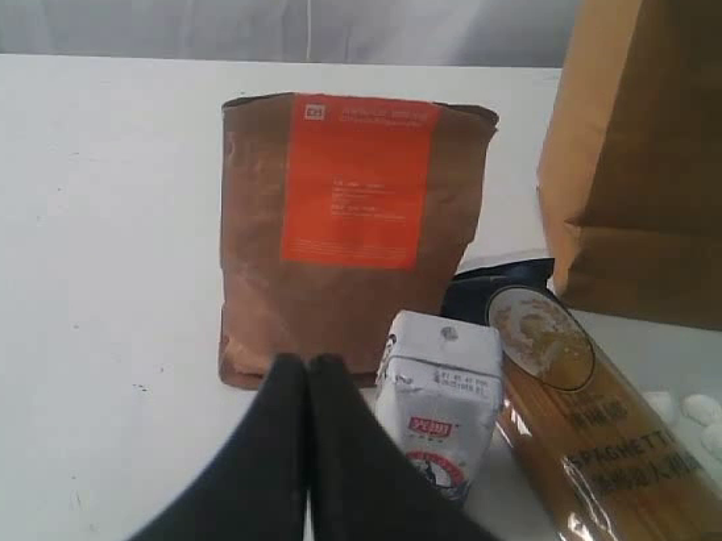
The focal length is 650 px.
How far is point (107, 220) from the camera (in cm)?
48.4
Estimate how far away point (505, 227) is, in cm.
50.0
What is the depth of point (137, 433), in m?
0.339
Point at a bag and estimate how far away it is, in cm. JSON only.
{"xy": [351, 195], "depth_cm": 30.2}
